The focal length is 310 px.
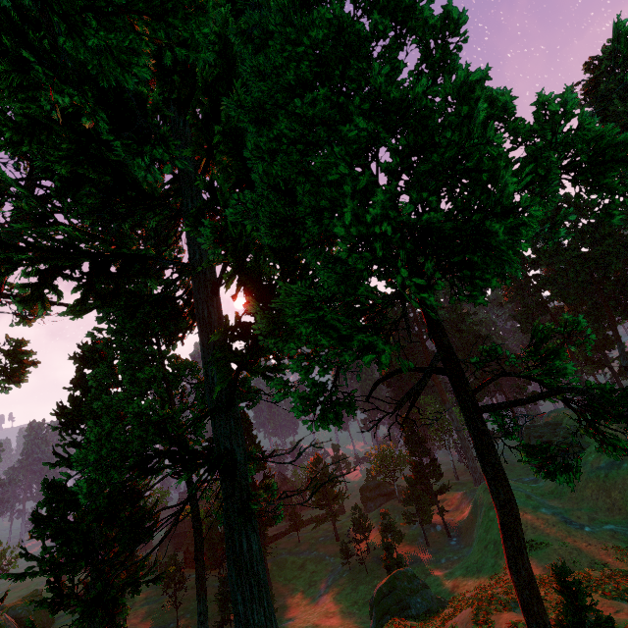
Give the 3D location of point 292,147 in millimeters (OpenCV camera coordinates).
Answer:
(-502, -3954, 7465)

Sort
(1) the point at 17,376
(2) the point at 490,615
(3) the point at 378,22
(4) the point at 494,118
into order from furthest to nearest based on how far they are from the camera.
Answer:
(1) the point at 17,376
(2) the point at 490,615
(3) the point at 378,22
(4) the point at 494,118

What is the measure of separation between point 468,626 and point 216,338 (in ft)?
71.6

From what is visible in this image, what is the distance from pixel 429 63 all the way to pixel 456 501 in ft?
195

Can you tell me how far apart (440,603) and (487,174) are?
31.4 meters

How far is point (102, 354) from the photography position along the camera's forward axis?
23719 millimetres

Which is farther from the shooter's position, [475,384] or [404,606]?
[475,384]

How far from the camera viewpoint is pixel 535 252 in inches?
1606

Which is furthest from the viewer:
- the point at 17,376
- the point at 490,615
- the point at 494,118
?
the point at 17,376

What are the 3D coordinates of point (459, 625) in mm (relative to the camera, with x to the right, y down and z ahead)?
(8324, 17797, 17938)

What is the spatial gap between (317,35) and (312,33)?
17 centimetres

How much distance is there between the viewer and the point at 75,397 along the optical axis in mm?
21219

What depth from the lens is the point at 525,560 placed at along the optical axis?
6.36m

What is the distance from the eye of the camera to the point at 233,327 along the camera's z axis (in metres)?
10.9

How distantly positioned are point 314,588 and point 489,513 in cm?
2532

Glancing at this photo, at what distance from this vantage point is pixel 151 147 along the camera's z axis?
666cm

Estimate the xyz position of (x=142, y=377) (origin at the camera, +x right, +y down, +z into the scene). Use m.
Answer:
(-9.58, 3.54, 17.56)

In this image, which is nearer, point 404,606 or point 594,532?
point 404,606

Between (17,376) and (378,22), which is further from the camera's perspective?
(17,376)

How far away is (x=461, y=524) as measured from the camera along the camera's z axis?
43500 millimetres

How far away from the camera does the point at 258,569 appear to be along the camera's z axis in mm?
12242

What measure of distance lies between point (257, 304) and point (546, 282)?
45.4 m

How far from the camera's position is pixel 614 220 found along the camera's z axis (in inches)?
218
